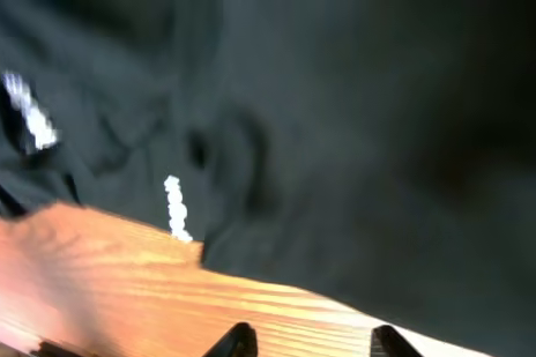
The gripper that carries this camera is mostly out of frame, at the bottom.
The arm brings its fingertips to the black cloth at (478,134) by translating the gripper 5.7 cm to the right, 4.0 cm up and 5.5 cm forward.
